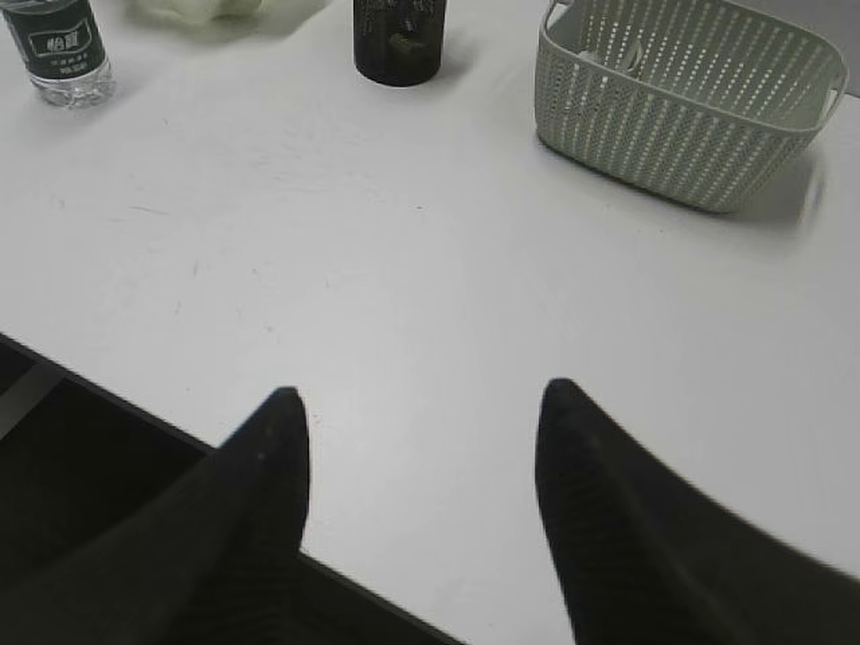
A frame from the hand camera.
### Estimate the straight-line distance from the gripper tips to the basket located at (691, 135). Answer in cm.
39.0 cm.

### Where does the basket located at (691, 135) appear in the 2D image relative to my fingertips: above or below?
Above.

